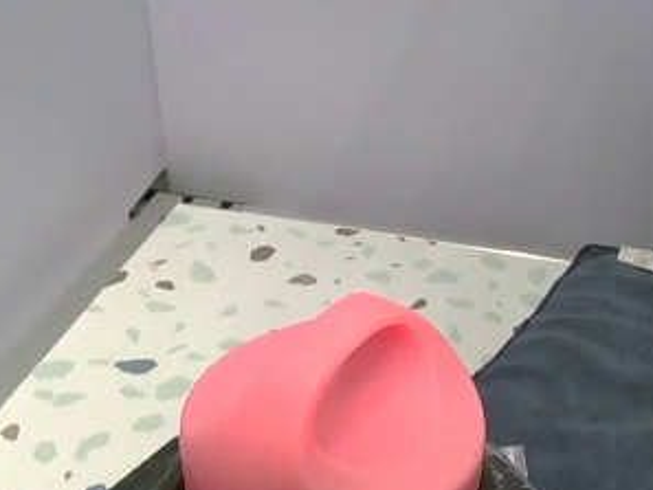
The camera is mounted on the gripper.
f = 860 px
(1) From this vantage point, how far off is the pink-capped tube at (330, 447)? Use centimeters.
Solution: 10.0 cm
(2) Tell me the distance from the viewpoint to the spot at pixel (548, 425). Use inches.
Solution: 15.6 in
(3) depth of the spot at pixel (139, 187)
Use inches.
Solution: 24.6 in
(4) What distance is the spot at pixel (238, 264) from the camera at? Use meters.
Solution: 0.533 m
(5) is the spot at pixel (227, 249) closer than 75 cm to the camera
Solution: yes
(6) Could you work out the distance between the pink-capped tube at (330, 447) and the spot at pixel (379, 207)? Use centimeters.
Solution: 52.9 cm
